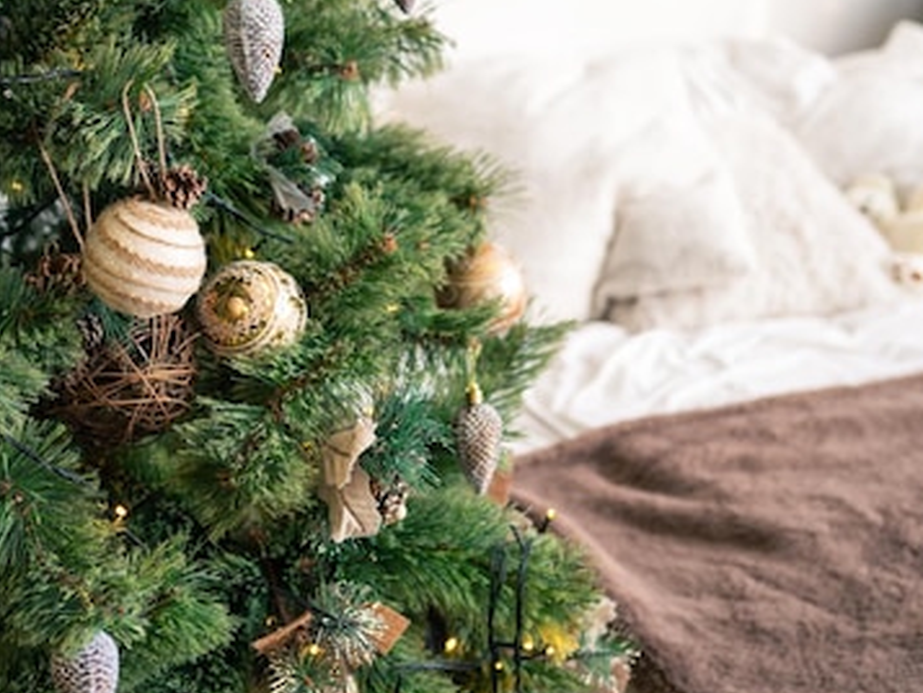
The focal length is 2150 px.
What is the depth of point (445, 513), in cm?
147.5
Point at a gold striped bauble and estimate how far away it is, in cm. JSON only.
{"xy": [143, 257], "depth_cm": 128.0}
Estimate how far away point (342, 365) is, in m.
1.34
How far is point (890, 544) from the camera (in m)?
1.83
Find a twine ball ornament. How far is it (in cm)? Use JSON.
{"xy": [130, 383], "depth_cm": 136.6}
